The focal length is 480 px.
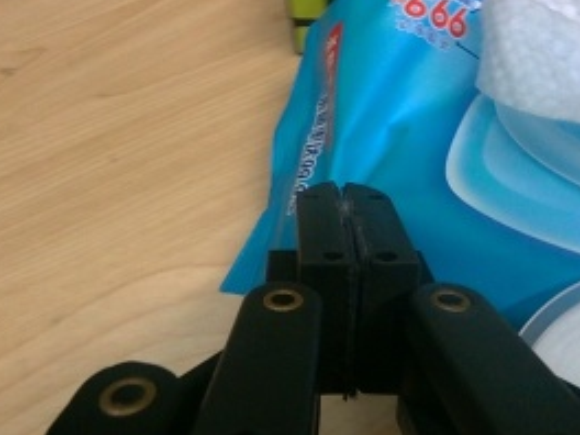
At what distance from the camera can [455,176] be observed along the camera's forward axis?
135mm

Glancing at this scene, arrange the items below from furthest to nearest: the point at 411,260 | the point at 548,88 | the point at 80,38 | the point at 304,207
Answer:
the point at 80,38 → the point at 548,88 → the point at 304,207 → the point at 411,260

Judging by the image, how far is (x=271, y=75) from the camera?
214 millimetres

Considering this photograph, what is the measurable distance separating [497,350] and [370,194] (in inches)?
1.97

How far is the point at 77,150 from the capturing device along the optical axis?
0.210 m

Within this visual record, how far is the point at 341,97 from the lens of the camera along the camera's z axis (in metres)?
0.144

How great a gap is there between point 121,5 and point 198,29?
52mm

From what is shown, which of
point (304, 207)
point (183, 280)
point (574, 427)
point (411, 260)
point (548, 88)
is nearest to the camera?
point (574, 427)

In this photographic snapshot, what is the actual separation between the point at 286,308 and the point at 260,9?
0.202 m

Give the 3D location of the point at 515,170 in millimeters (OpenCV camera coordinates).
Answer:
(66, -14, 139)

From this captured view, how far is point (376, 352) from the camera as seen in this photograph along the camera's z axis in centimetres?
8.1

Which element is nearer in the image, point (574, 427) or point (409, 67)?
point (574, 427)

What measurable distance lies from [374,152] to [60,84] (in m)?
0.171

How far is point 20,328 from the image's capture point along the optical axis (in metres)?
0.174

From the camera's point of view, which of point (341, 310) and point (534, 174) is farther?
point (534, 174)

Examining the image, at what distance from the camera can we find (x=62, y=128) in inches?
8.54

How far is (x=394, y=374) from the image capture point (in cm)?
8.2

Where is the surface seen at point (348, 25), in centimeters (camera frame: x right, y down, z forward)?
(1.9, -6.3, 15.4)

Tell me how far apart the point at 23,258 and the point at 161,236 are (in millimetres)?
56

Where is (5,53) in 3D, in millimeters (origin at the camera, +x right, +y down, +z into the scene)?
(-149, -86, 248)

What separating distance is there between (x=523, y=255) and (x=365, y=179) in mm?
47

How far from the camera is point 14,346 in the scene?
171 millimetres
